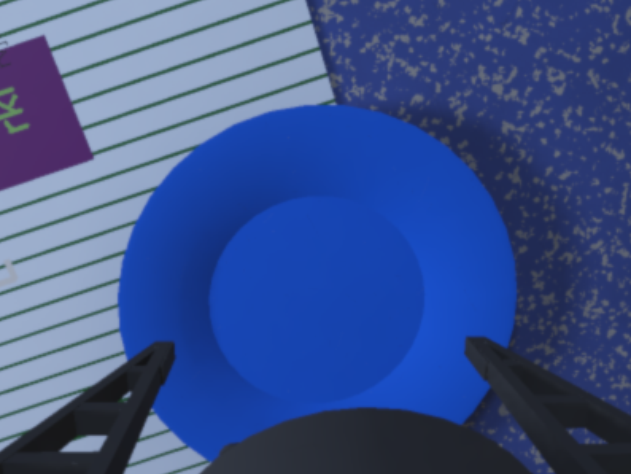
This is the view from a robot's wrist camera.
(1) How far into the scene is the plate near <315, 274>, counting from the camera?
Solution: Its depth is about 0.245 m.
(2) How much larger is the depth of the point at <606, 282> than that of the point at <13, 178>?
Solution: It's 0.041 m farther away.
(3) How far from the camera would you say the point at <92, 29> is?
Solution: Roughly 0.220 m from the viewpoint.
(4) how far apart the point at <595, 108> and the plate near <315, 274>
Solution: Straight line: 0.142 m.
